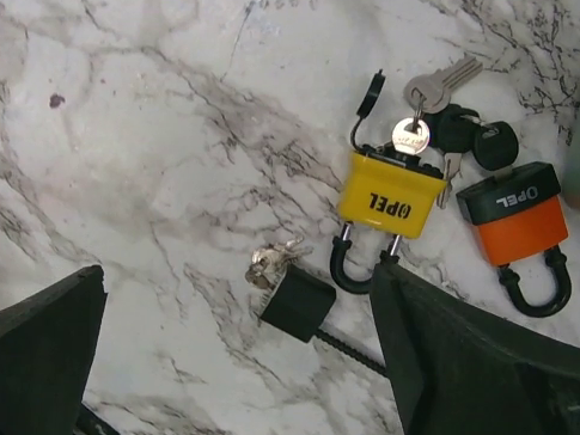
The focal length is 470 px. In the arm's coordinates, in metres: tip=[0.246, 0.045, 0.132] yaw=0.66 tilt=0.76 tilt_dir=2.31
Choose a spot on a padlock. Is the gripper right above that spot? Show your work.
Padlock: pixel (513, 210)
Where the gripper would land: (265, 225)
Offset right in the image ≈ 0.126 m
Offset up in the image ≈ 0.010 m
Image right, in the arm's axes = (cos(yaw), sin(yaw)) = (cos(0.66), sin(0.66)) = (0.790, 0.613)
Image up, in the arm's axes = (-sin(yaw), cos(yaw)) = (-0.613, 0.790)
Move = offset right × image right + offset up × image up = 0.126 × (0.790, 0.613) + 0.010 × (-0.613, 0.790) = (0.093, 0.085) m
New position = tip + move = (0.246, 0.045) + (0.093, 0.085) = (0.339, 0.130) m
Length of the move = √(0.093² + 0.085²) = 0.126 m
Lined up (within 0.02 m)? 0.126 ≥ 0.02, so no
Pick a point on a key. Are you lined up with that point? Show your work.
Key: pixel (410, 140)
Where the gripper would land: (265, 225)
Offset right in the image ≈ 0.076 m
Offset up in the image ≈ 0.046 m
Image right, in the arm's axes = (cos(yaw), sin(yaw)) = (cos(0.66), sin(0.66)) = (0.790, 0.613)
Image up, in the arm's axes = (-sin(yaw), cos(yaw)) = (-0.613, 0.790)
Move = offset right × image right + offset up × image up = 0.076 × (0.790, 0.613) + 0.046 × (-0.613, 0.790) = (0.032, 0.083) m
New position = tip + move = (0.246, 0.045) + (0.032, 0.083) = (0.278, 0.128) m
Length of the move = √(0.032² + 0.083²) = 0.089 m
Lined up (within 0.02 m)? 0.089 ≥ 0.02, so no
